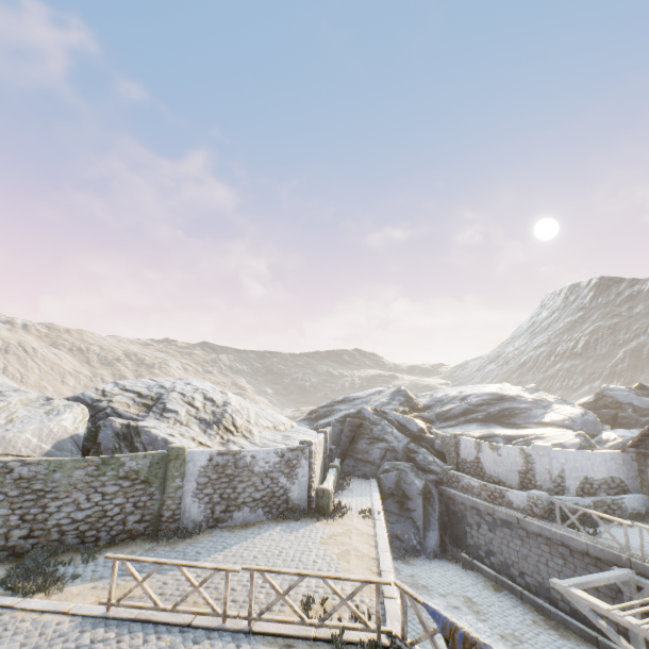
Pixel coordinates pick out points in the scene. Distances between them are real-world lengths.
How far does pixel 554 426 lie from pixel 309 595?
2663cm

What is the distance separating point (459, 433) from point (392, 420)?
5.09 metres

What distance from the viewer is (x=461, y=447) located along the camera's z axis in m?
21.6

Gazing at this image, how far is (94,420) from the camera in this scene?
721 inches

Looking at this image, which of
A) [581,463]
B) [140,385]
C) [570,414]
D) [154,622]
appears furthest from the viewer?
[570,414]

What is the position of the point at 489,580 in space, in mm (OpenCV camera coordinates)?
(8059, 12567, 16499)

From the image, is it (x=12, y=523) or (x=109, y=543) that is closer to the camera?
(x=12, y=523)

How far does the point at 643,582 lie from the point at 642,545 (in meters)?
1.23

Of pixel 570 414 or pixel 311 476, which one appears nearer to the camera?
pixel 311 476

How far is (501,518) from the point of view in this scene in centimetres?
1698

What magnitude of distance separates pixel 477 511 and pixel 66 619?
1820 centimetres

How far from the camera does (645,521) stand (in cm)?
1561

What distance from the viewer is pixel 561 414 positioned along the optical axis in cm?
2922

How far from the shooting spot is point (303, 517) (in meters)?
14.9

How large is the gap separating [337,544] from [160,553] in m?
6.09

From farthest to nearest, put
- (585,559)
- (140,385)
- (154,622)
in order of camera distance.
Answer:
1. (140,385)
2. (585,559)
3. (154,622)

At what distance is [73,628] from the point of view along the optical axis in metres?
7.46

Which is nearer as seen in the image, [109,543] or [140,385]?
[109,543]

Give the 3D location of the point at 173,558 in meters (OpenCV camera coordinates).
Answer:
(-4.91, 7.66, 10.89)

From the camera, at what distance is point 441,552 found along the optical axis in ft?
62.2

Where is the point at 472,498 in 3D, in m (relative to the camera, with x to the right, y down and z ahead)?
(8.20, 9.72, 18.79)

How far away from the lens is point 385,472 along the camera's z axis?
21980 millimetres

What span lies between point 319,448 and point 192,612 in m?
12.3
